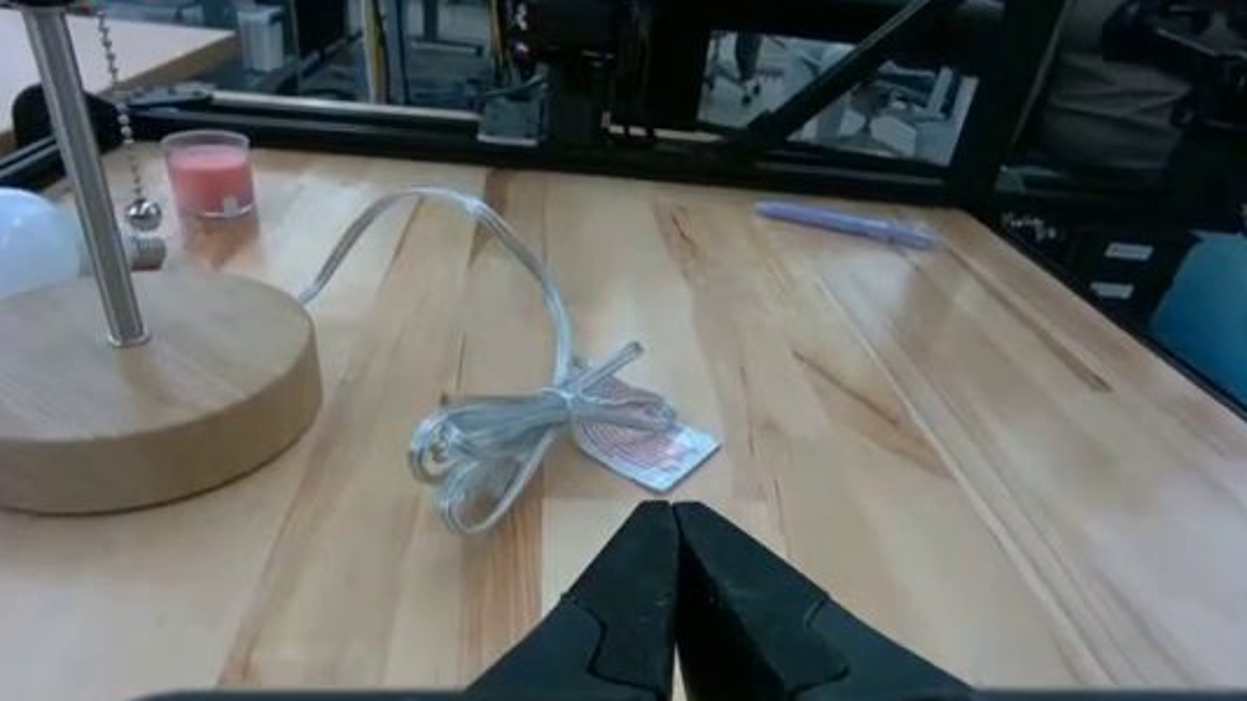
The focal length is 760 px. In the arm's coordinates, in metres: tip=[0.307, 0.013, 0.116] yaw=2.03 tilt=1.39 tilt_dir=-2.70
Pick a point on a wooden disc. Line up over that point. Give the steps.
Wooden disc: at (101, 428)
Where the gripper would land: below the image
Gap right in the image ≈ -0.173 m
Gap up in the image ≈ 0.129 m
Image right, in the arm's axes = (cos(yaw), sin(yaw)) = (cos(2.03), sin(2.03)) = (-0.443, 0.896)
Image up, in the arm's axes = (-sin(yaw), cos(yaw)) = (-0.896, -0.443)
Move = gap right * image right + gap up * image up = -0.173 * (-0.443, 0.896) + 0.129 * (-0.896, -0.443) = (-0.039, -0.212) m
New position = tip + move = (0.307, 0.013) + (-0.039, -0.212) = (0.268, -0.199) m
Length of the move = sqrt((-0.039)^2 + (-0.212)^2) = 0.216 m
Lined up already (within 0.02 m)? 0.216 >= 0.02, so no
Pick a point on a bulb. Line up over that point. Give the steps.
Bulb: at (8, 241)
Where the gripper would land: below the image
Gap right in the image ≈ -0.275 m
Gap up in the image ≈ 0.243 m
Image right, in the arm's axes = (cos(yaw), sin(yaw)) = (cos(2.03), sin(2.03)) = (-0.443, 0.896)
Image up, in the arm's axes = (-sin(yaw), cos(yaw)) = (-0.896, -0.443)
Move = gap right * image right + gap up * image up = -0.275 * (-0.443, 0.896) + 0.243 * (-0.896, -0.443) = (-0.096, -0.354) m
New position = tip + move = (0.307, 0.013) + (-0.096, -0.354) = (0.211, -0.341) m
Length of the move = sqrt((-0.096)^2 + (-0.354)^2) = 0.367 m
Lined up already (within 0.02 m)? 0.367 >= 0.02, so no
